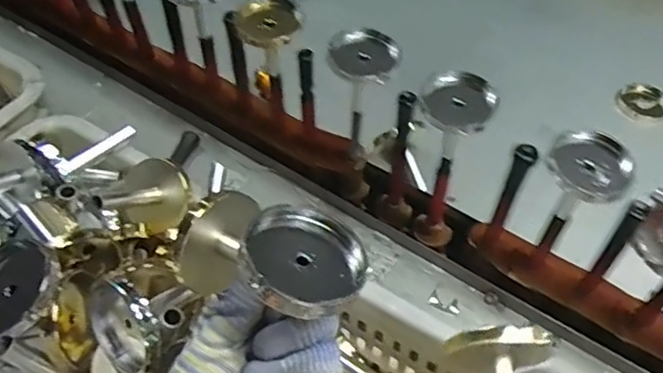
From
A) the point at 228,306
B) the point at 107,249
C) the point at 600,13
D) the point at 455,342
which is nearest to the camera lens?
the point at 228,306

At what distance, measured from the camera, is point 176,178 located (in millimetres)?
540

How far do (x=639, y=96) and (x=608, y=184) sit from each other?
0.37 m

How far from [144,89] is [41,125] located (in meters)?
0.24

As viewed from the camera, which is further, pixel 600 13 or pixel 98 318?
pixel 600 13

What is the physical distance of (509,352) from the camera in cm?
36.4

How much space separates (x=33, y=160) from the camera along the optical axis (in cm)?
53.4

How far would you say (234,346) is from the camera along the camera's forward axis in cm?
32.5

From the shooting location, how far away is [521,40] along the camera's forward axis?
36.03 inches

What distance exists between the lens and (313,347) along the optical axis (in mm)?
326

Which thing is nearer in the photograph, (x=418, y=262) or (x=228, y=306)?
(x=228, y=306)

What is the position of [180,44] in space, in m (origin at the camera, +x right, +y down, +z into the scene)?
(-0.187, -0.177, 0.739)

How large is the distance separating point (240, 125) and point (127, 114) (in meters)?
0.16

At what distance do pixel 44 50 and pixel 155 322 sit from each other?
2.363ft

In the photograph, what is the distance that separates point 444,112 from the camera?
19.17 inches

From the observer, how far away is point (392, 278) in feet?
2.00

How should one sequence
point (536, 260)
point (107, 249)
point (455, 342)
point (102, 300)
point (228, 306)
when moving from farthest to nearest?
1. point (536, 260)
2. point (107, 249)
3. point (102, 300)
4. point (455, 342)
5. point (228, 306)

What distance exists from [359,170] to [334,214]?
0.06m

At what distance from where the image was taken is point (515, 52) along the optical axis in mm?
902

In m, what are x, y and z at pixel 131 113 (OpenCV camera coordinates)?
(-0.261, -0.097, 0.793)

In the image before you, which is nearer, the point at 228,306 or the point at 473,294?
the point at 228,306

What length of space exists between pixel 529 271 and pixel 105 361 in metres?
0.37

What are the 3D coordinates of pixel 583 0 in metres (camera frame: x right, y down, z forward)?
(0.390, -0.287, 0.874)
